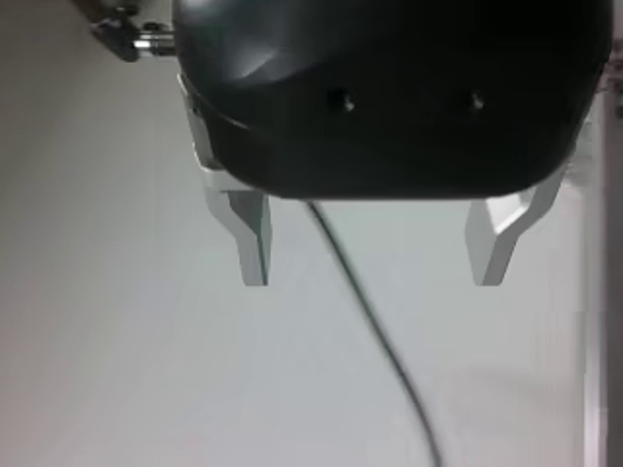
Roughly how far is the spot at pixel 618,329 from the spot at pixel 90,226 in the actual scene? Best guess: 442 millimeters.
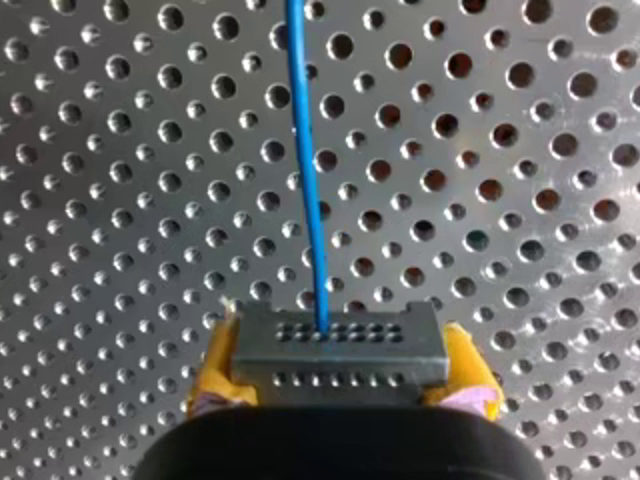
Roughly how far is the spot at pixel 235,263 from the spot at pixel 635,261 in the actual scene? Best guess: 152 millimeters.
